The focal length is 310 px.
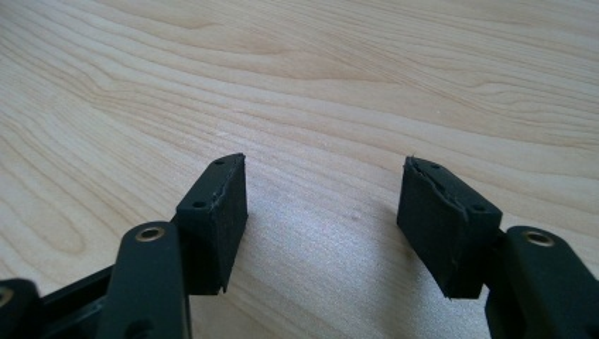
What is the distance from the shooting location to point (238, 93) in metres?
0.144

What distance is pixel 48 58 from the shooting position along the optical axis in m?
0.157

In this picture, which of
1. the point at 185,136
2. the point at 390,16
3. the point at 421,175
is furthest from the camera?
the point at 390,16

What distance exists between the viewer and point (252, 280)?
9.5cm

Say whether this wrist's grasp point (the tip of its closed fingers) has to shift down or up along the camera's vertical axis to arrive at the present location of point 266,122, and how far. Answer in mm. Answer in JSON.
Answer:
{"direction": "up", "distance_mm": 27}

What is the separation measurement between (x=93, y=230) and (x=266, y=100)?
8.5cm

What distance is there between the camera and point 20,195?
0.111m

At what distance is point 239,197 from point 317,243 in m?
0.033

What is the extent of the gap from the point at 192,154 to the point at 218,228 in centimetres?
6.4

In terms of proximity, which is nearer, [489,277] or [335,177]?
[489,277]

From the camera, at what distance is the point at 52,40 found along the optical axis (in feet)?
0.547

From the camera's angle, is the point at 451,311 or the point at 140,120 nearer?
the point at 451,311

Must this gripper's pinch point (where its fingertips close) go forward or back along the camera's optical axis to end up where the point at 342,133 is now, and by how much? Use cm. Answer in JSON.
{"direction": "forward", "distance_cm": 1.9}

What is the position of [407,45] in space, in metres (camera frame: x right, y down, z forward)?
(0.060, -0.068, 0.170)

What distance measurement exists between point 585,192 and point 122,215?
170 mm

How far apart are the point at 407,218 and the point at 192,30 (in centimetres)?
15.6

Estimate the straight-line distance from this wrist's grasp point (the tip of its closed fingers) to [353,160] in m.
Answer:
0.019

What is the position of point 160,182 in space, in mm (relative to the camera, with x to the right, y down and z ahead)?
(-52, 5, 115)

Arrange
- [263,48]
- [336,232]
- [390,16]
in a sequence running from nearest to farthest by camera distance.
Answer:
[336,232], [263,48], [390,16]

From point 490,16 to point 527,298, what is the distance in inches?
7.81

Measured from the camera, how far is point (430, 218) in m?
0.078

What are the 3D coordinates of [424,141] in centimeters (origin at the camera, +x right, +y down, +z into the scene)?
(5.3, -1.1, 12.9)

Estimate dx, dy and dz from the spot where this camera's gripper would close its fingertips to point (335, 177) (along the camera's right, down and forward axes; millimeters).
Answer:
(5, -3, 5)

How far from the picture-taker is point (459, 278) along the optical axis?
71 millimetres

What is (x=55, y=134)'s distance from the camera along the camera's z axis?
0.419 ft

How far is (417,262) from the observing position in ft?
0.325
